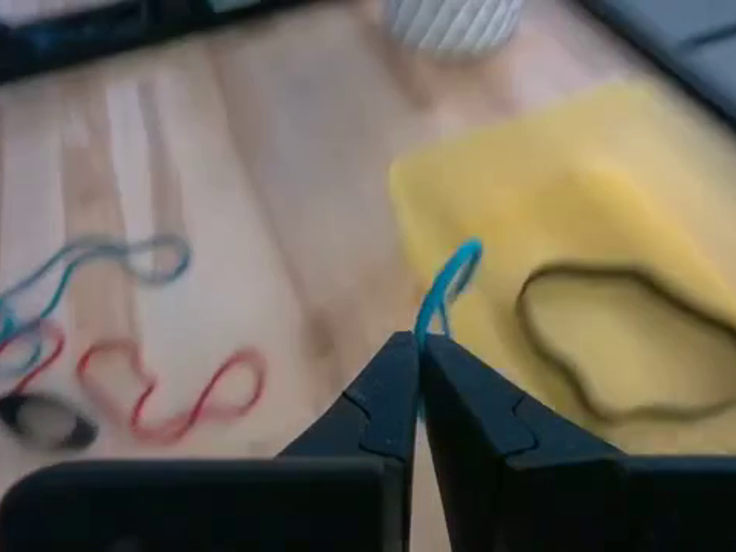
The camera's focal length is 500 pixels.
| further back: point column 433, row 367 or point column 422, row 45 | point column 422, row 45 |
| depth at point column 301, row 42 | 48.0 centimeters |
| estimated depth of point column 722, row 394 | 26.6 centimeters |
| Euclidean distance point column 433, row 367 to point column 66, row 508 | 6.4 centimeters |
| point column 189, row 101 depth (from camera) | 43.9 centimeters |
| measured distance point column 722, row 394 to point column 460, row 469 | 26.2 centimeters |
| farther item, point column 460, row 469 vs point column 66, row 508 | point column 460, row 469 |
